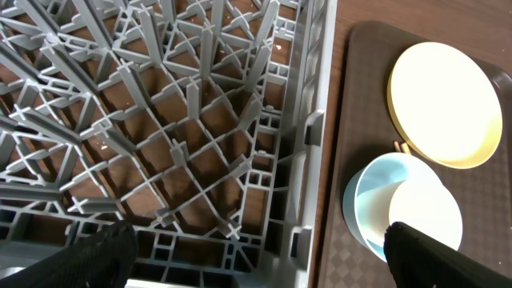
1. Suppose the picture is rotated 270 degrees clockwise. Is the yellow plate at pixel x=443, y=104 then in the bottom or top half?
Top
2. Suppose a robot must pull the dish rack at pixel x=162, y=117, not push it, so it ends up further off-centre in the image. Which side of the dish rack at pixel x=162, y=117 should the gripper hold, right or left?
Left
3. Sharing only one half of the picture, left or right, which half would mostly show the light blue bowl at pixel x=395, y=167?
Right
